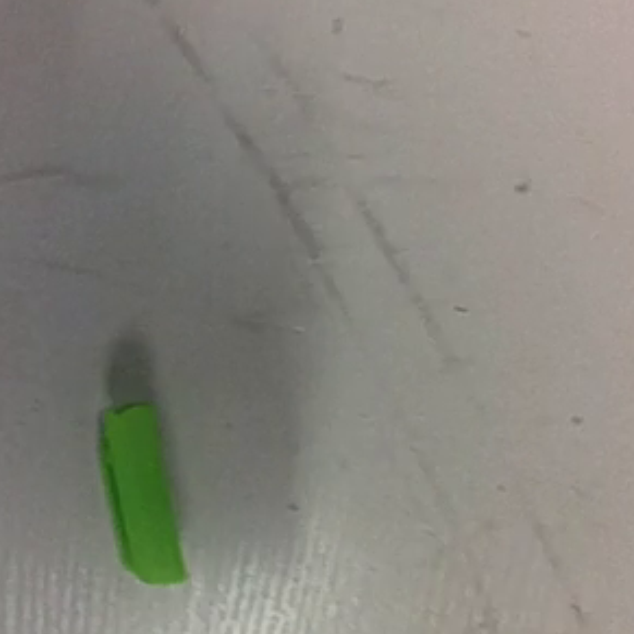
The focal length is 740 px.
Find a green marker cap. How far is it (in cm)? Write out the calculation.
Position in the image: (131, 452)
Edges: (110, 502), (168, 491)
Apparent size = sqrt((168 - 110)**2 + (502 - 491)**2) = 59 px
Actual size ~ 1.4 cm
Distance from the camera = focal length * actual size / apparent size = 740 * 1.4 / 59 = 17.6 cm
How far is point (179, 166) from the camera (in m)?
0.173
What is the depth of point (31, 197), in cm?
16.8
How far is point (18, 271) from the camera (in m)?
0.168
